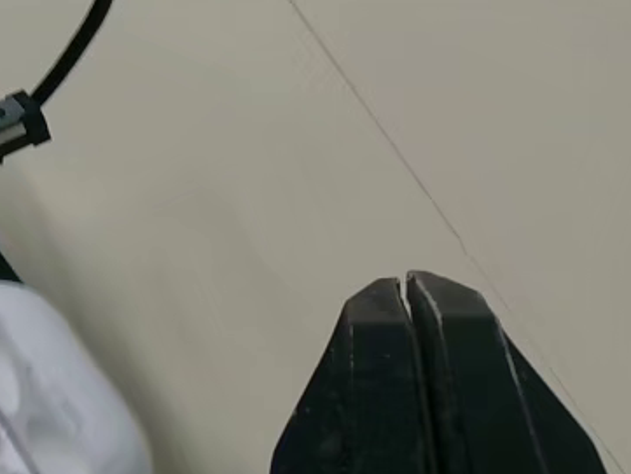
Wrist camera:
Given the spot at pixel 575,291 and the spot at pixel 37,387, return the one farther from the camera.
The spot at pixel 575,291
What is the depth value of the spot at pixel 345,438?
6.3 centimetres
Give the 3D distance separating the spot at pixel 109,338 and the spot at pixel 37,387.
19.2 centimetres
